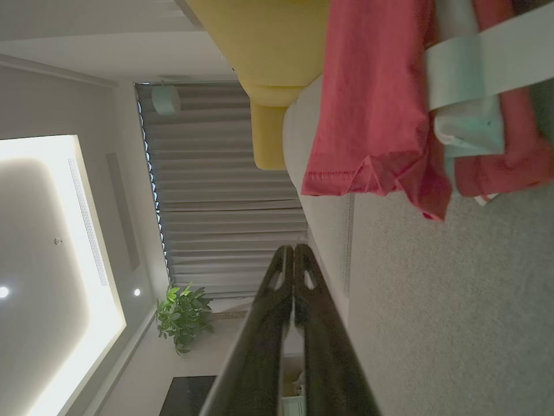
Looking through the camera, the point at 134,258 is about 373.5cm away.
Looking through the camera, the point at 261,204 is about 380.4cm away.
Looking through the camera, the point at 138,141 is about 354.1cm away.
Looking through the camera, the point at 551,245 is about 10.6cm away.
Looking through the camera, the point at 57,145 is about 263.0cm away.
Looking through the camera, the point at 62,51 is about 193.0cm away.
